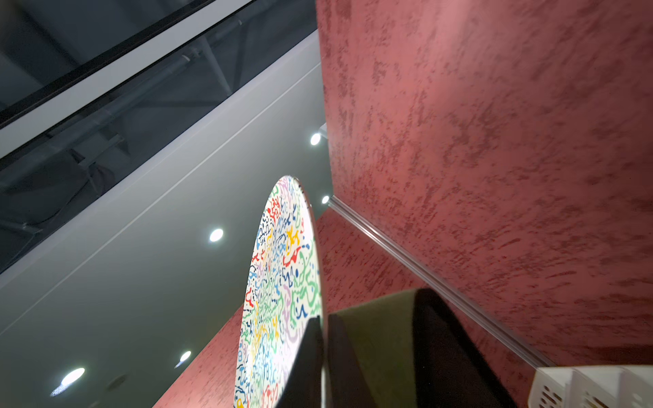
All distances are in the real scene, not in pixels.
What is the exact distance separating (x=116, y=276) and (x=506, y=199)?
2245 millimetres

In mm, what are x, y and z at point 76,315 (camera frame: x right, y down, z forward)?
(-1682, 740, 1563)

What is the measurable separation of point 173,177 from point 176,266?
2.785ft

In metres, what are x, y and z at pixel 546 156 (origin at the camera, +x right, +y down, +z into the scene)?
(0.291, -0.052, 0.297)

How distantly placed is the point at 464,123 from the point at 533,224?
0.204 meters

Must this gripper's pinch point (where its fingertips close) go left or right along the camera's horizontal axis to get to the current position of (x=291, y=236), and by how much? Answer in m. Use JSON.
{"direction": "left", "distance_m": 0.023}

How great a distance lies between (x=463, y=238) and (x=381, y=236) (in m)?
0.332

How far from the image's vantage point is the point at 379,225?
82.4 centimetres

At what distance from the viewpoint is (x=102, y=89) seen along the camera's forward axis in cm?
105.6

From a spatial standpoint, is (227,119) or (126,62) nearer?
(126,62)

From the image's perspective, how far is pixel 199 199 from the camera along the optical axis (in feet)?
6.109

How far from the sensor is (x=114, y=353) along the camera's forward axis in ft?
6.507

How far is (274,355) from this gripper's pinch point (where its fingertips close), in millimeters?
93

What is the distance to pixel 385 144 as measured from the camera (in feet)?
1.624

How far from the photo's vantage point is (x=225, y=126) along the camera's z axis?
67.95 inches

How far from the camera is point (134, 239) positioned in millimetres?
1610

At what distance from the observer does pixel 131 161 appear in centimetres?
168.3

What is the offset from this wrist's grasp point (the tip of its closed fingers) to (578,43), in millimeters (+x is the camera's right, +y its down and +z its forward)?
(239, -187, 118)

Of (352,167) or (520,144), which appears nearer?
(520,144)

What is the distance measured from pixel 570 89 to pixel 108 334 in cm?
278.4

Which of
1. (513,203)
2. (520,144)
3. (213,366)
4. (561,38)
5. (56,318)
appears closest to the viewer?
(561,38)

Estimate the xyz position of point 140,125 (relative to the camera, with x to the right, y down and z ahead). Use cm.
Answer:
(-131.1, -49.6, 164.4)

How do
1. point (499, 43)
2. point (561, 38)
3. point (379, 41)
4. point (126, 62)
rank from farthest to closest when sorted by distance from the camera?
point (126, 62) → point (379, 41) → point (499, 43) → point (561, 38)

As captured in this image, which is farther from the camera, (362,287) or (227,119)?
(227,119)

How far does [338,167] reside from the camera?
2.388 ft

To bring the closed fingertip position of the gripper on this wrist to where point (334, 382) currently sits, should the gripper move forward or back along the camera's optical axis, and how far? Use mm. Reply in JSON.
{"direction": "back", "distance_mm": 31}

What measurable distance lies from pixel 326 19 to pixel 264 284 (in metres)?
0.398
